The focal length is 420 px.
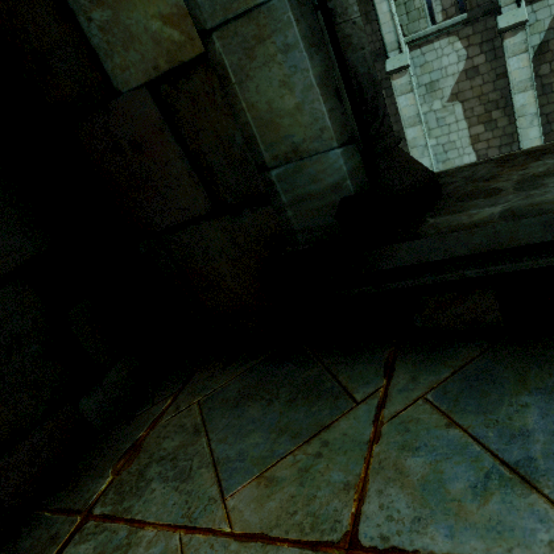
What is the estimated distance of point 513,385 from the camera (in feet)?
3.45

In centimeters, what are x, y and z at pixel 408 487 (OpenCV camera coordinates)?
(31, 49, 95)

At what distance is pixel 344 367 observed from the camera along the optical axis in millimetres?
1419

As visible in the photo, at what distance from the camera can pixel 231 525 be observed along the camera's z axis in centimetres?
109

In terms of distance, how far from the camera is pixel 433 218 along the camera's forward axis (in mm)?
1141

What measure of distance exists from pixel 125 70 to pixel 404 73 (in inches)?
600

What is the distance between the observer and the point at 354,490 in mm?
1012

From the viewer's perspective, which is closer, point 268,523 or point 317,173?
point 268,523

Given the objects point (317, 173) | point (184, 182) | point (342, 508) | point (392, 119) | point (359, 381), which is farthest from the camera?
point (392, 119)

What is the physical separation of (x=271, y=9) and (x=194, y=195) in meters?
0.62

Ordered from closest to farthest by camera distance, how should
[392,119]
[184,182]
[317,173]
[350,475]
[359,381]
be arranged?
[350,475] → [317,173] → [359,381] → [184,182] → [392,119]

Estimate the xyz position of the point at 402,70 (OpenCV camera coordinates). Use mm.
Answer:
(4437, -7193, 14171)

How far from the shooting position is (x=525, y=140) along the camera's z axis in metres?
13.5

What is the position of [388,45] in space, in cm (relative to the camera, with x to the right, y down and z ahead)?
(392, -804, 1418)

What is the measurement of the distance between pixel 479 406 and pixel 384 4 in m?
16.0

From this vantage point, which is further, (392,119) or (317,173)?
(392,119)

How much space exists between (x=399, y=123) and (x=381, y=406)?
16213mm

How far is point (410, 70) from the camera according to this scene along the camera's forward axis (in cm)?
1435

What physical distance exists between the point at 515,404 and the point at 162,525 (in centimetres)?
98

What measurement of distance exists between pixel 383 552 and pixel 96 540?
829 mm

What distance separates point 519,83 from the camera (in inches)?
506

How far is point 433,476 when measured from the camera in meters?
0.95

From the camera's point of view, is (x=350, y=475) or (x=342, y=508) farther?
(x=350, y=475)
